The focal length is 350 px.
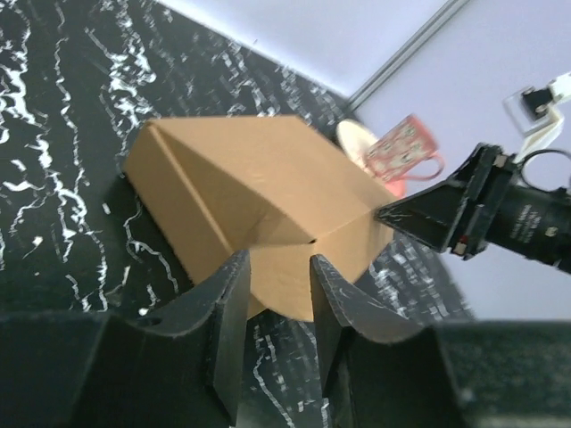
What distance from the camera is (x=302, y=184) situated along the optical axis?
0.307 meters

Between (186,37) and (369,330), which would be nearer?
(369,330)

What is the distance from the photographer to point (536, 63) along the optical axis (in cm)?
68.6

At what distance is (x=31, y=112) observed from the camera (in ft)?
0.980

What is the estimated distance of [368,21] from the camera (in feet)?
2.538

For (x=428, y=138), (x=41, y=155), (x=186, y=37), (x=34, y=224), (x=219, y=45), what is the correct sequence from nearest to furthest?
1. (x=34, y=224)
2. (x=41, y=155)
3. (x=186, y=37)
4. (x=219, y=45)
5. (x=428, y=138)

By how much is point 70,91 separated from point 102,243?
0.172m

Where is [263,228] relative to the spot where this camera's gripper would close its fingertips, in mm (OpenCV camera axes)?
(-15, -11, 103)

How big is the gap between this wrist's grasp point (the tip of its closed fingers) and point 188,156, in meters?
0.165

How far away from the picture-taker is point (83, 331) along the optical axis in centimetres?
3.4

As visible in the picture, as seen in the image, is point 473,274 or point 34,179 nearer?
point 34,179

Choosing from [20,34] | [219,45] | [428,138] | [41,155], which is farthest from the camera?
[428,138]

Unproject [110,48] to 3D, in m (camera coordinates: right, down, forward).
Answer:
(-0.211, -0.202, 0.412)

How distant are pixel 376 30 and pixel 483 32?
0.751 feet

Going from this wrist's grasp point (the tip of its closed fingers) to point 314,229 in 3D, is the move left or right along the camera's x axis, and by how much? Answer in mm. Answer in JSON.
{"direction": "right", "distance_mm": 22}

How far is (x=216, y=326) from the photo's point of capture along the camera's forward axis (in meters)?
0.081

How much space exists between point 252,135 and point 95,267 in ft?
0.597

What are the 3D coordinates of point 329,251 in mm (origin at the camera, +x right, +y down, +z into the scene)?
(32, 25, 262)

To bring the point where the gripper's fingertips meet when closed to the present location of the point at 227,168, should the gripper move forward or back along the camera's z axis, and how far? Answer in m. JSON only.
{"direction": "forward", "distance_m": 0.123}

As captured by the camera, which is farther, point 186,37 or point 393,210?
point 186,37

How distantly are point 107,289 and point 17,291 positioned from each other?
0.054 metres

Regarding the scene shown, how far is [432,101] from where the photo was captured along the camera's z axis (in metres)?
0.828

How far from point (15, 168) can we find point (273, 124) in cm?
24.4

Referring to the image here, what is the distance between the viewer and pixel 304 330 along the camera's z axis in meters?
0.365

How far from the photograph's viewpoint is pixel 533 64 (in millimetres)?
691

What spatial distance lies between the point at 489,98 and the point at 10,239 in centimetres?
85.0

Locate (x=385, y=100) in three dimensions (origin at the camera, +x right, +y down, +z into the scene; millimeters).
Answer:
(261, -308, 912)
